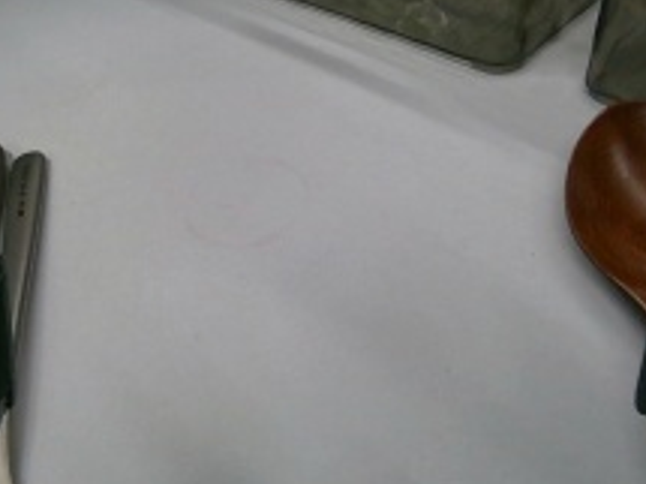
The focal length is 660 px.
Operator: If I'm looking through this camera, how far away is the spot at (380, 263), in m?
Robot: It's 0.181 m away.
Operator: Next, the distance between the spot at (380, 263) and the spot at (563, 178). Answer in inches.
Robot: I'd say 2.4 in.
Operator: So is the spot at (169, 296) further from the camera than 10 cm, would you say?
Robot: Yes
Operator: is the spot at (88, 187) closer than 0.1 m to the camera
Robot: No
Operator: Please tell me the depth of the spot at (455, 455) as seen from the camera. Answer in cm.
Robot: Looks like 14.3 cm.
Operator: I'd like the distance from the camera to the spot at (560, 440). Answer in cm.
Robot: Its depth is about 14.3 cm.
